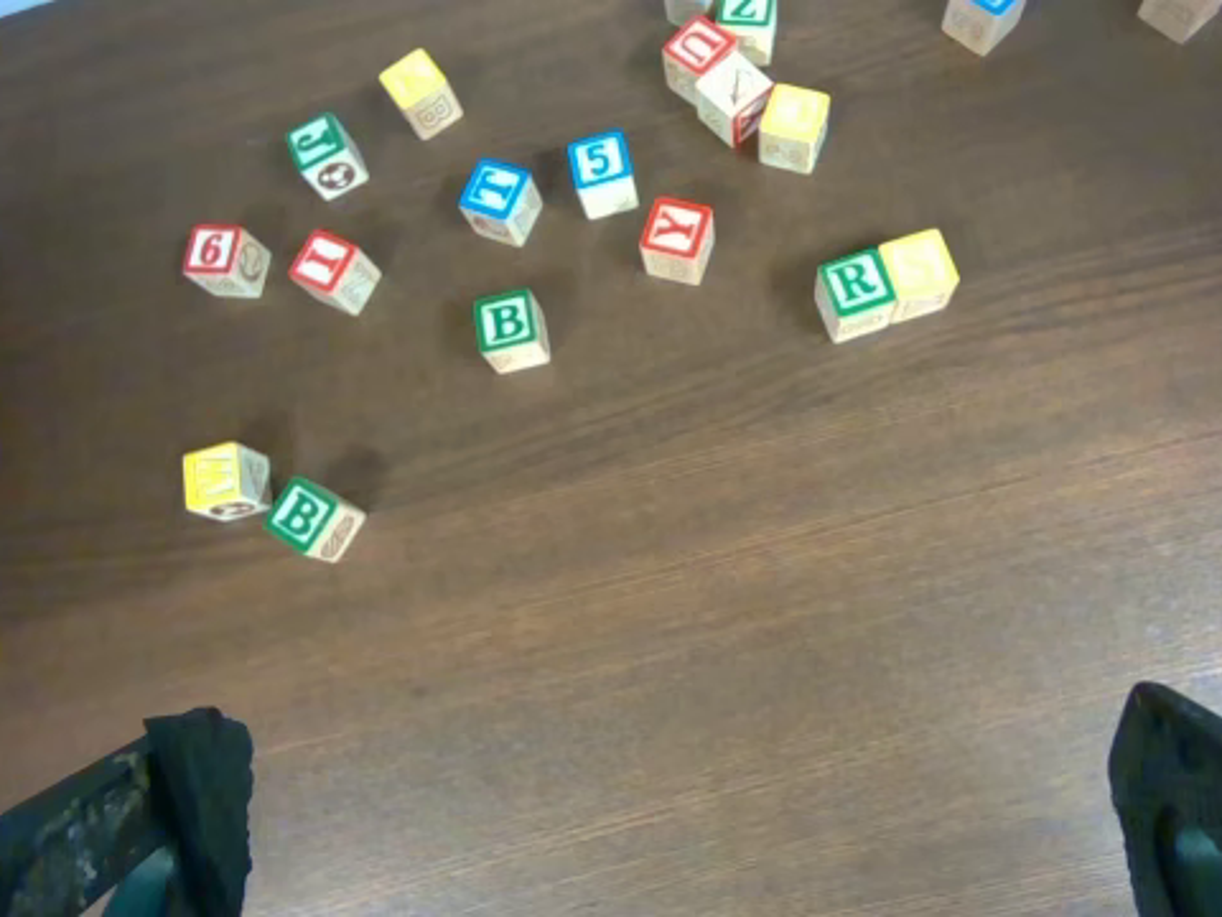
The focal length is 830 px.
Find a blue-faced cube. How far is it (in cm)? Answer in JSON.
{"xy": [497, 194], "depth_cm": 43.7}
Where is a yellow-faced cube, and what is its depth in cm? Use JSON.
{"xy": [917, 258], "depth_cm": 39.8}
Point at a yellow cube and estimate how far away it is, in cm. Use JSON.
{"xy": [413, 80], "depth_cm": 46.5}
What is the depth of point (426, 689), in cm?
40.7
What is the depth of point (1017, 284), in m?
0.42
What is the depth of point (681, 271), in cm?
43.3
